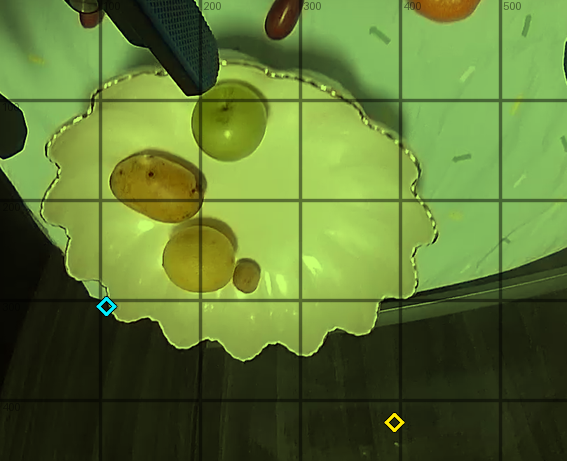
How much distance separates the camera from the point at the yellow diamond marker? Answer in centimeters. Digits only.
46.0
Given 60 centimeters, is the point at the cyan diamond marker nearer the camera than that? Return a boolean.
False
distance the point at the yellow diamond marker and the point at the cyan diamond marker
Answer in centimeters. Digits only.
54.1
